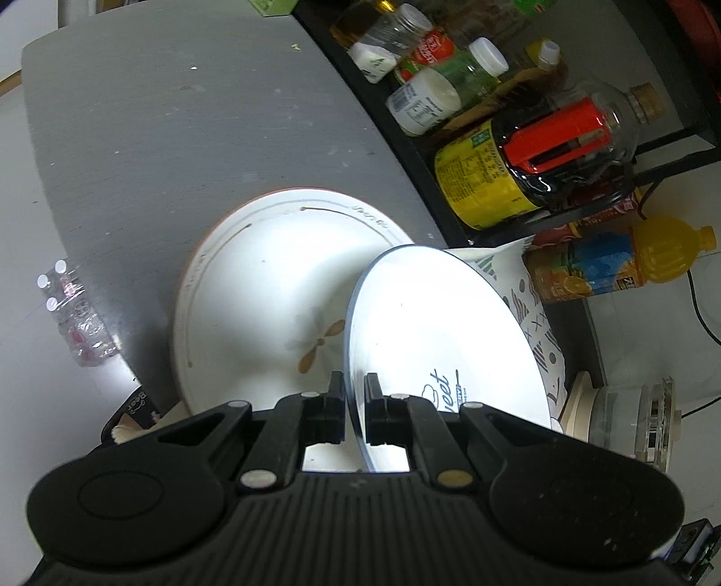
How far is pixel (597, 284) from me, looking through this camera? Roughly is fine. Answer in a sentence.
It's 34 cm away.
Which of pixel (329, 148) and pixel (433, 339) is the camera farther from? Answer in a sentence.
That would be pixel (329, 148).
Is pixel (422, 271) out past 8.8 cm from the camera? (yes/no)
Yes
How far away does pixel (298, 290) sit from the point where this was shot? Roughly is fine. Answer in a sentence.
It's roughly 22 cm from the lens.
distance camera pixel (353, 190)
Roughly is fine. Answer in a sentence.
It's about 28 cm away.
What's the z-distance of pixel (198, 54) from the camera? Roughly is fine. Answer in a sentence.
It's 21 cm away.
Tell me how far it is between pixel (353, 190) and pixel (198, 54). Roughly is fine. Answer in a sentence.
It's about 19 cm.
